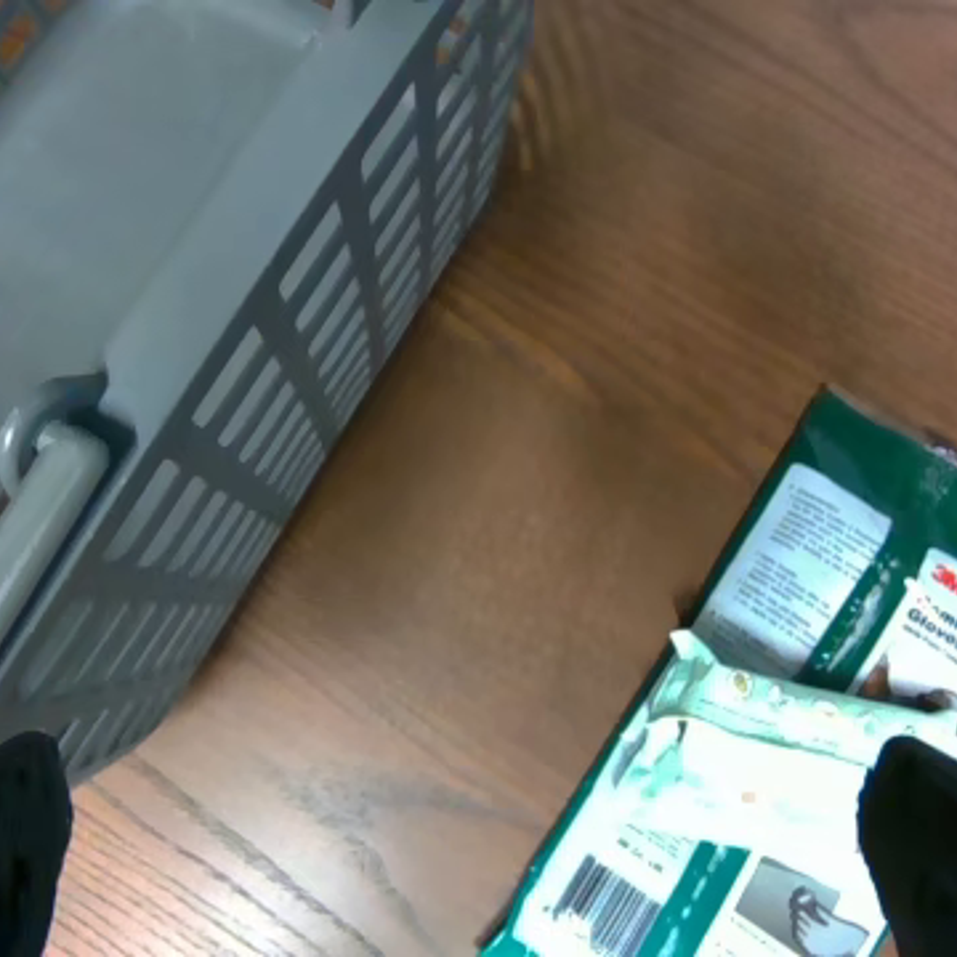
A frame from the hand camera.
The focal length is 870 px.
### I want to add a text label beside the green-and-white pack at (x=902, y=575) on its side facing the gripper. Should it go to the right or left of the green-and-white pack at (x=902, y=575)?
Left.

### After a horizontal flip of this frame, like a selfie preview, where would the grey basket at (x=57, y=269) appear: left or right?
Right.

